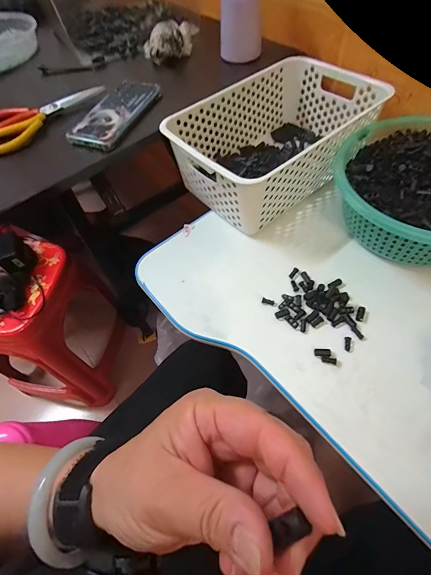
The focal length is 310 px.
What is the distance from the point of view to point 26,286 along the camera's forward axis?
0.711 m

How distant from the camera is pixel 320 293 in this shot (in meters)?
0.398

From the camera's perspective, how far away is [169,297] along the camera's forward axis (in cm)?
42.4

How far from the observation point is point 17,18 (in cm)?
66.4

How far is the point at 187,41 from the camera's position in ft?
1.928

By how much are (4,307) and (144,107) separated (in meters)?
0.506

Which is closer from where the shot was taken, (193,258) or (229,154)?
(193,258)

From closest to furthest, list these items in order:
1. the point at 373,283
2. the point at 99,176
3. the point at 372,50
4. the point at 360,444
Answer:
1. the point at 360,444
2. the point at 373,283
3. the point at 372,50
4. the point at 99,176

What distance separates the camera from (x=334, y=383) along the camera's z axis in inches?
13.72

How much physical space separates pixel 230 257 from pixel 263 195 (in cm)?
9.8

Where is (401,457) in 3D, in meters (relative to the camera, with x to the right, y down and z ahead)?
(0.184, 0.168, 0.308)

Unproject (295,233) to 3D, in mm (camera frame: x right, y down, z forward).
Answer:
(121, -82, 474)

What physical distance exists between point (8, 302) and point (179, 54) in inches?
24.20

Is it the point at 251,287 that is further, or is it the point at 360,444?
the point at 251,287

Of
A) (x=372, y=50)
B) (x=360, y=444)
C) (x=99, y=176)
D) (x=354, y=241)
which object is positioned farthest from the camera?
(x=99, y=176)

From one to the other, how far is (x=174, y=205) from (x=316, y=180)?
382 millimetres

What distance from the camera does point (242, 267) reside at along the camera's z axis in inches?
17.35

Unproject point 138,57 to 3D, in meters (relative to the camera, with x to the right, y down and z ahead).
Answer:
(-0.154, -0.462, 0.625)

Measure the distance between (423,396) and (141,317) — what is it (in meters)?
0.825

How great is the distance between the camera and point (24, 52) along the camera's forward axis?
2.069ft

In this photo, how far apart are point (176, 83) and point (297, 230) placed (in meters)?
0.396

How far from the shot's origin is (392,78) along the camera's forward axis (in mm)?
492

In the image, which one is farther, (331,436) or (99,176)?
(99,176)
